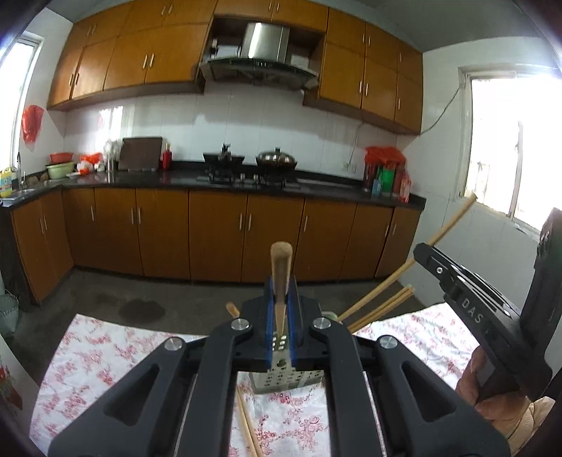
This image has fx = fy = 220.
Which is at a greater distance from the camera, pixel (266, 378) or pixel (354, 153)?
pixel (354, 153)

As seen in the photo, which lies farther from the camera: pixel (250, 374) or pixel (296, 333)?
pixel (250, 374)

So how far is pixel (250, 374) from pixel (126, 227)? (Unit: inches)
53 in

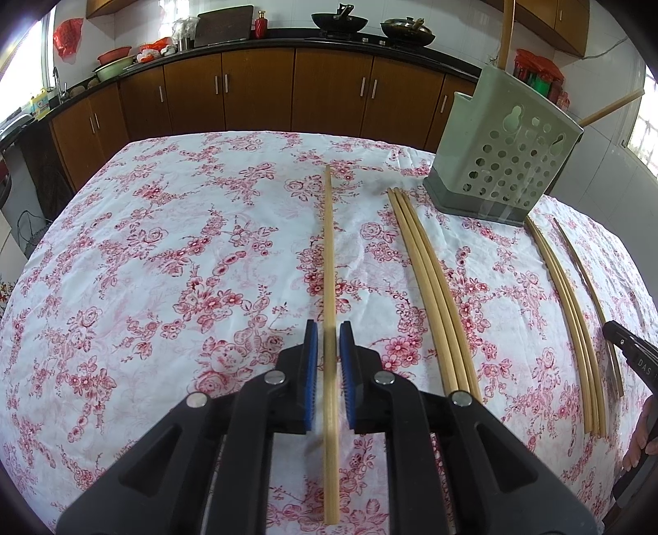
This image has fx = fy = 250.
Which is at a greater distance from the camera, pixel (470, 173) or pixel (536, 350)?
pixel (470, 173)

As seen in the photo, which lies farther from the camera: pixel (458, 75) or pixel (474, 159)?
pixel (458, 75)

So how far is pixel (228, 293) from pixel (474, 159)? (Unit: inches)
8 in

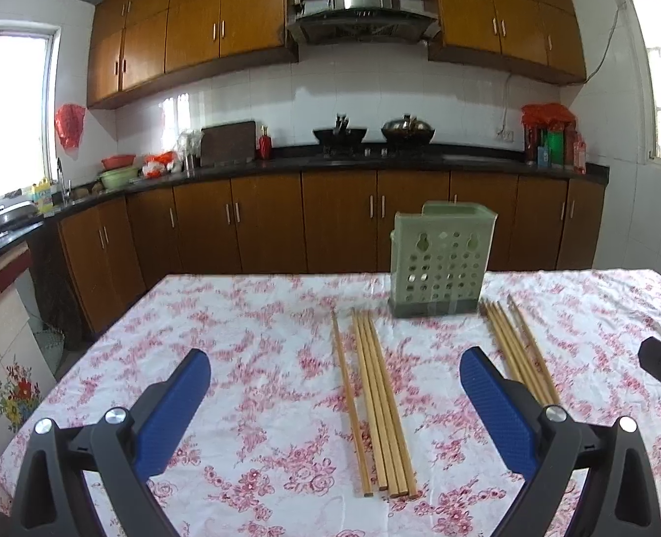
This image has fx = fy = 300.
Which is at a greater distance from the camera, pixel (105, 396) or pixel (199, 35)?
pixel (199, 35)

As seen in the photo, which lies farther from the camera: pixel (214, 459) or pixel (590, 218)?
pixel (590, 218)

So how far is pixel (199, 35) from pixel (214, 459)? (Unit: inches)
80 in

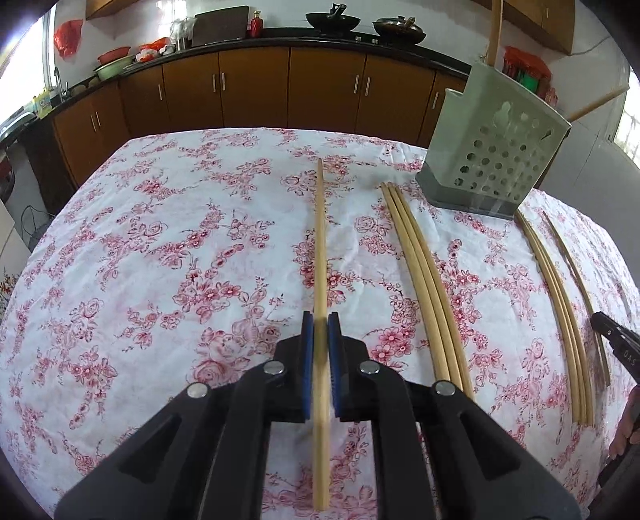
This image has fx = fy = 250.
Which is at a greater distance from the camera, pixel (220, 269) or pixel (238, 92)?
pixel (238, 92)

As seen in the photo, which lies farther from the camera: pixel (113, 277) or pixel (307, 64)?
pixel (307, 64)

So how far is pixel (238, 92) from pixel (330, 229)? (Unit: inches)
51 in

